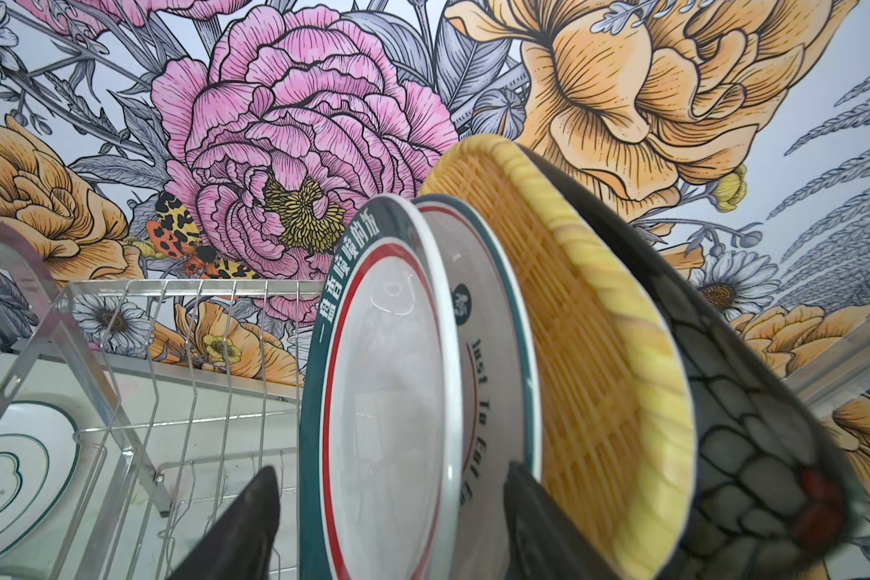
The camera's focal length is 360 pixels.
planar fingertip move to the yellow woven-look plate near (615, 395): right: 61 mm, up: 16 mm
fingertips to the yellow woven-look plate along approach axis: 12 mm
